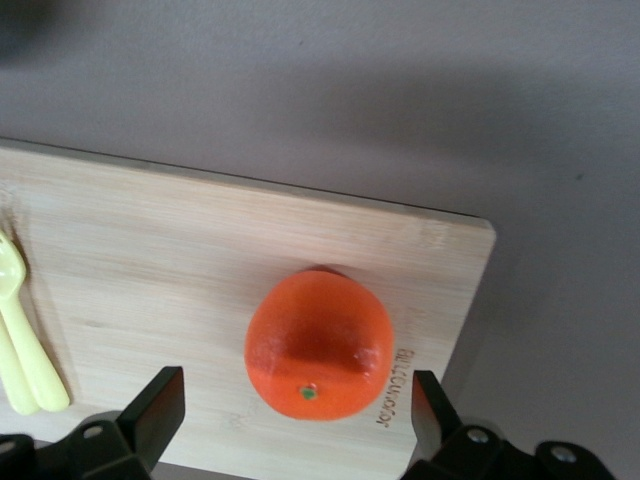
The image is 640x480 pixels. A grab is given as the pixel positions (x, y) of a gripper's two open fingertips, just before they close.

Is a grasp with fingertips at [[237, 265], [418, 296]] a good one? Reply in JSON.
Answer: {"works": false, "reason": "slips"}

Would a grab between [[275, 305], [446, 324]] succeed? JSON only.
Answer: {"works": false, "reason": "finger_hits_object"}

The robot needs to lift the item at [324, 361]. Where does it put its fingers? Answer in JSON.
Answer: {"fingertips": [[235, 324], [407, 347]]}

